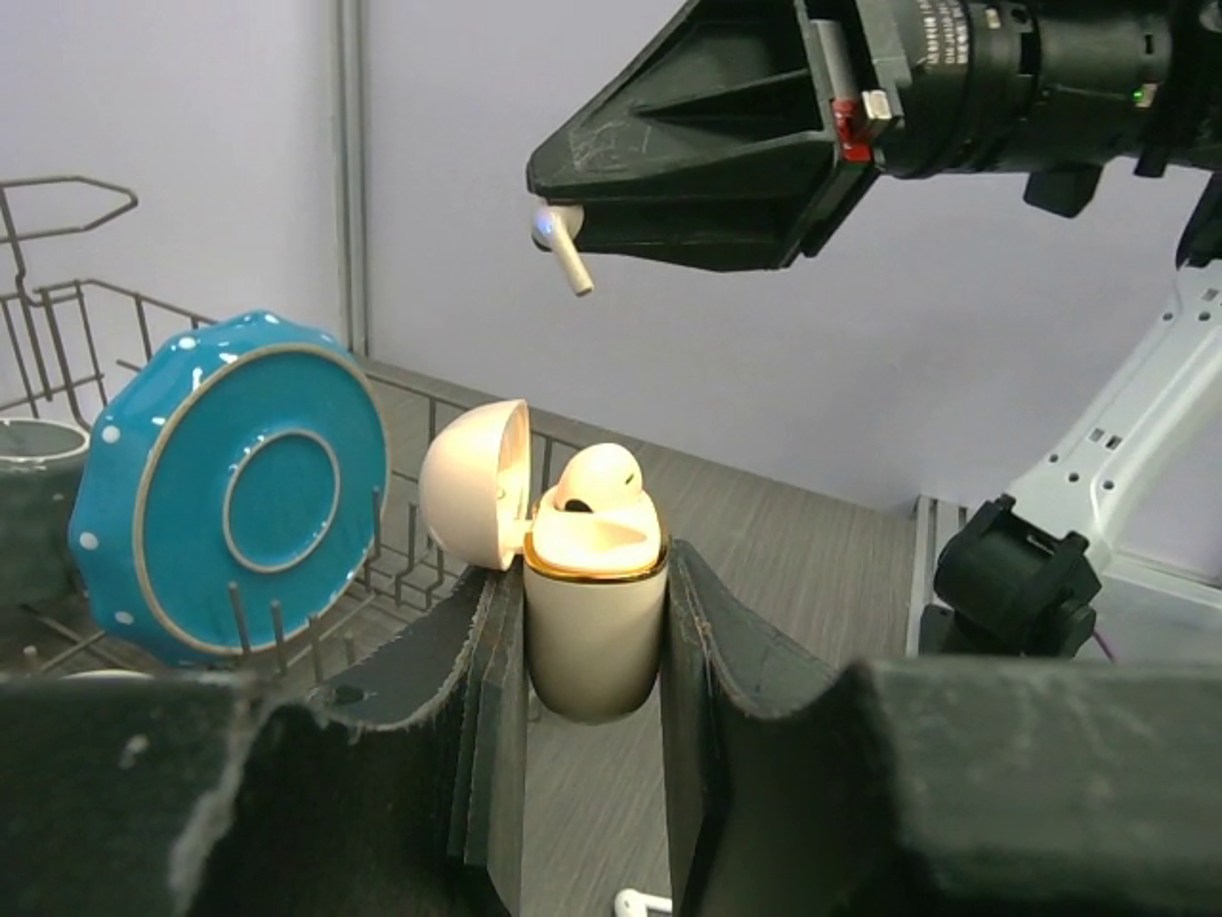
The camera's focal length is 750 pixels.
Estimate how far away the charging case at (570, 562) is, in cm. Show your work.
Actual size ≈ 5.2 cm
Edge pixels: (469, 411), (652, 684)
Size in the image = √((652 − 469)² + (684 − 411)²) = 329 px
Depth = focal length × actual size ÷ size in the image = 750 × 5.2 ÷ 329 = 11.9 cm
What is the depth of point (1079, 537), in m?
0.430
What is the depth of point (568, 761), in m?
0.444
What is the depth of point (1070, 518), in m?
0.438
